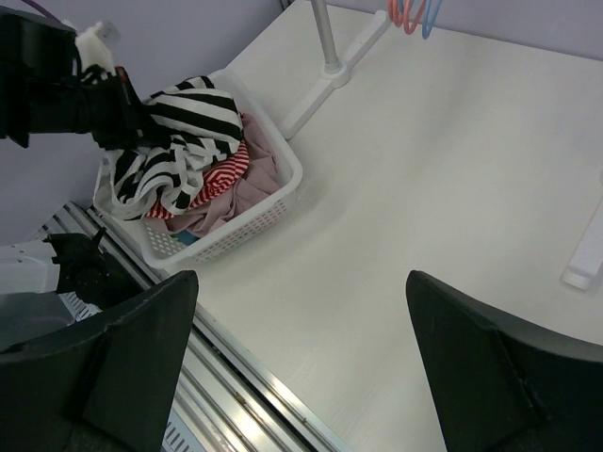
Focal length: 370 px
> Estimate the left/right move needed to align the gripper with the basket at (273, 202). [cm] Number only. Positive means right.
-4.1
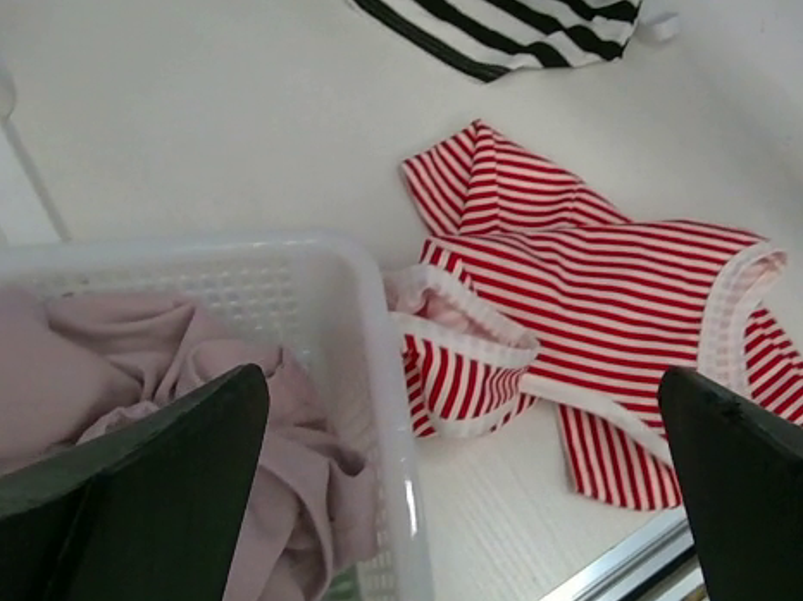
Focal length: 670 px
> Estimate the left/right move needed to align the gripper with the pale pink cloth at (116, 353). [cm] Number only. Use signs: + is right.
-18.1
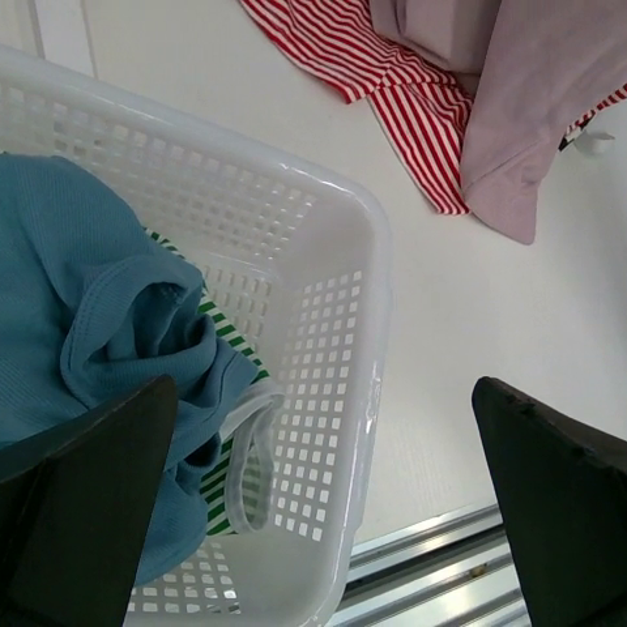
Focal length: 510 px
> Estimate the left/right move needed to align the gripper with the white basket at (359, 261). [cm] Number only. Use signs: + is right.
1.7
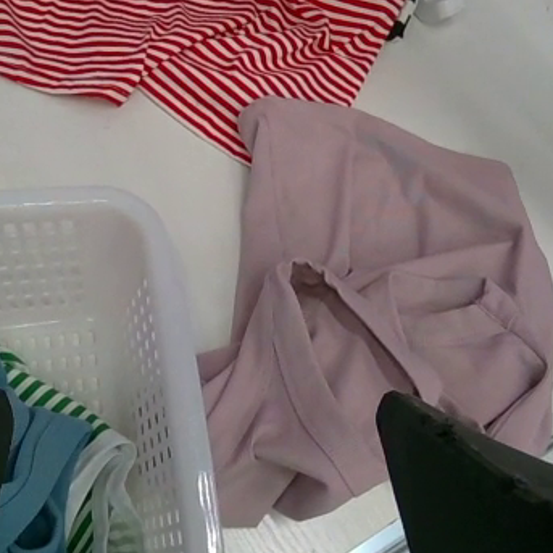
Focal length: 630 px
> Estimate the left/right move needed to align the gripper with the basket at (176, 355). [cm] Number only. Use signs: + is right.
-1.5
